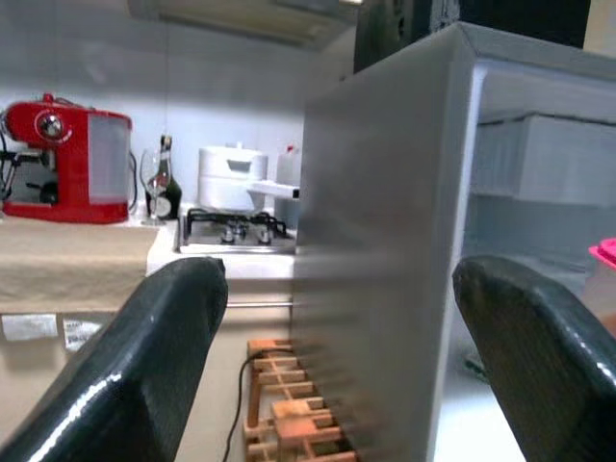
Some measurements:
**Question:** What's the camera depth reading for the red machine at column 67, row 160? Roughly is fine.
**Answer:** 90 cm

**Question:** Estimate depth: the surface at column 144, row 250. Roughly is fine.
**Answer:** 76 cm

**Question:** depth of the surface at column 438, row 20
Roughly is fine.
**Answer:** 50 cm

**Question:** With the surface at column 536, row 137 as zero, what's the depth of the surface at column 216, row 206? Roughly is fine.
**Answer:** 52 cm

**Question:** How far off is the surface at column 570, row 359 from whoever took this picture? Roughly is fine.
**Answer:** 6 cm

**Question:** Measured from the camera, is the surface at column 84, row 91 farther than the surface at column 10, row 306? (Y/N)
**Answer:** Y

